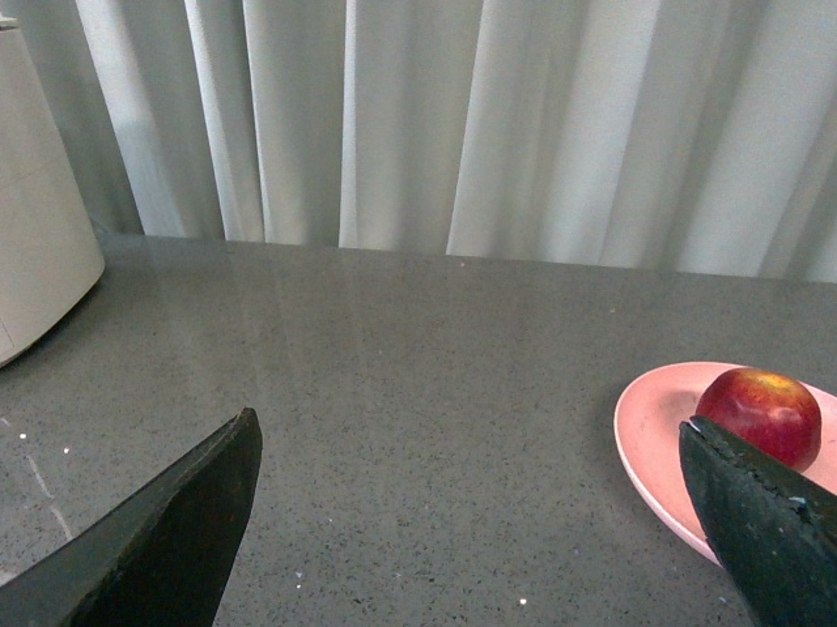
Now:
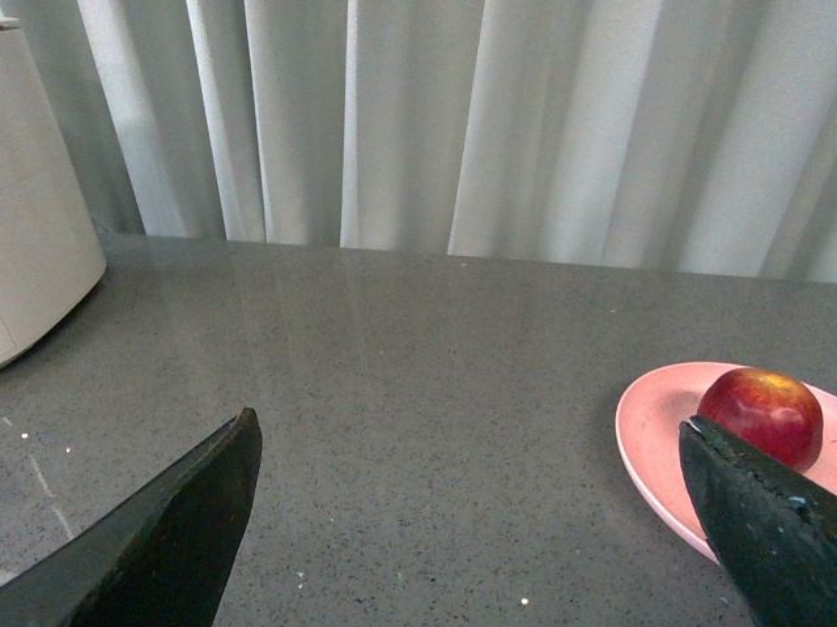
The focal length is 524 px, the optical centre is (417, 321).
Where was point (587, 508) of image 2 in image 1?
[586, 508]
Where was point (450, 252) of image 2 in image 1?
[449, 252]
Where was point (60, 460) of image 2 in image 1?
[58, 461]
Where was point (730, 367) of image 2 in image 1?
[728, 367]
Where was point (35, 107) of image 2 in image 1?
[34, 108]
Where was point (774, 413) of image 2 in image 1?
[773, 413]
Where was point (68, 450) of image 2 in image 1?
[66, 450]
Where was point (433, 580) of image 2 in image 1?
[432, 580]
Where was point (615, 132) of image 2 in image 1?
[613, 132]
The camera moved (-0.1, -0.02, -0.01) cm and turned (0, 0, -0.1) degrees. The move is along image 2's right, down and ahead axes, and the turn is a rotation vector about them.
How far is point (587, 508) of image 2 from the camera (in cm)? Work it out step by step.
In image 1: (586, 508)
Lens distortion: small
Corrected for the turn = (586, 508) rotated by (0, 0, 0.1) degrees = (586, 508)
Disparity in x = 586 - 587 = -1 px, too small to triangulate
Depth ≈ 37.0 cm
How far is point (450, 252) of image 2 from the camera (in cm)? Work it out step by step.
In image 1: (449, 252)
Lens distortion: small
Corrected for the turn = (449, 252) rotated by (0, 0, 0.1) degrees = (449, 252)
Disparity in x = 449 - 450 = -1 px, too small to triangulate
Depth ≈ 73.7 cm
